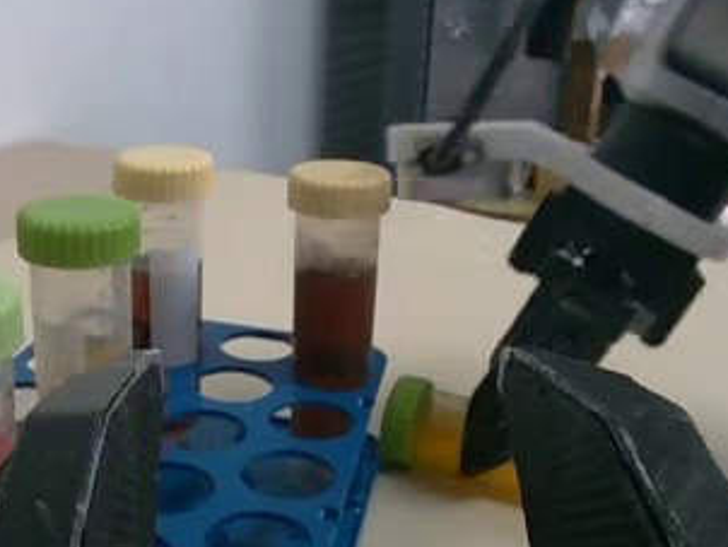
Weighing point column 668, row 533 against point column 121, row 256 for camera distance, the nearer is point column 668, row 533.
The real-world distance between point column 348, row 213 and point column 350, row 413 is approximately seven centimetres.
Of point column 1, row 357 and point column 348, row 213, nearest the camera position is point column 1, row 357.
